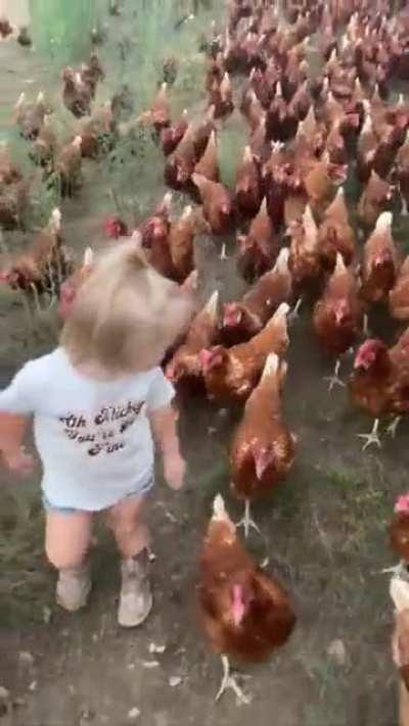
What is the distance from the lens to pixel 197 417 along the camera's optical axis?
2.64 meters

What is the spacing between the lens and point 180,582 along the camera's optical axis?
7.04ft

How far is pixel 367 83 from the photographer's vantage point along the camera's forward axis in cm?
482

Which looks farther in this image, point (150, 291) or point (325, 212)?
point (325, 212)

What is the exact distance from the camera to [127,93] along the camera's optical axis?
507cm

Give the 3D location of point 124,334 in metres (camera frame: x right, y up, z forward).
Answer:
(-0.14, 0.05, 1.59)

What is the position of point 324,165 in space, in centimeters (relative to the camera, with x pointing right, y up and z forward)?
(45, 75, 337)

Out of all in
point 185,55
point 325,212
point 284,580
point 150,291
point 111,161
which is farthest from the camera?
point 185,55

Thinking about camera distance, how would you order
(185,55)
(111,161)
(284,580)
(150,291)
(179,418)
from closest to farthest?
(150,291), (284,580), (179,418), (111,161), (185,55)

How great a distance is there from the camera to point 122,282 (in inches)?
61.7

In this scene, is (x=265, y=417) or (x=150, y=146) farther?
(x=150, y=146)

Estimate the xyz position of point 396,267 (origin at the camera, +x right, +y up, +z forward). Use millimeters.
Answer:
(616, 309, 2859)

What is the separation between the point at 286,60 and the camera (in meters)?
4.90

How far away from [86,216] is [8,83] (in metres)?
1.98

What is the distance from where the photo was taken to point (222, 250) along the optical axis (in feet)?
11.3

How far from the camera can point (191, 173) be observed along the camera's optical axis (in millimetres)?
3656

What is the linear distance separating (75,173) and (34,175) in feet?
0.61

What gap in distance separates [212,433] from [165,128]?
212cm

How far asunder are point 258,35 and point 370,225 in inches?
97.5

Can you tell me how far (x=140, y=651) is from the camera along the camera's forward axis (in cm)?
198

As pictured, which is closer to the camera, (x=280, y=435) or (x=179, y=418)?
(x=280, y=435)

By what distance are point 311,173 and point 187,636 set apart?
6.32ft

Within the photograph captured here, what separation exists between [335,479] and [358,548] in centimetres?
25
